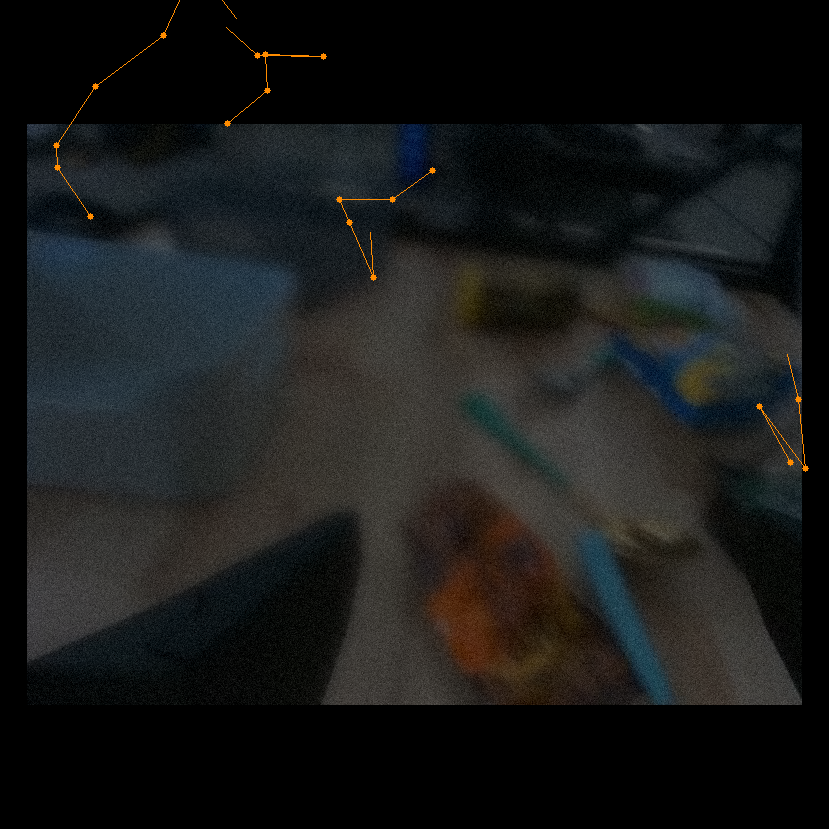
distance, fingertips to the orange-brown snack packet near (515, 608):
151 millimetres.
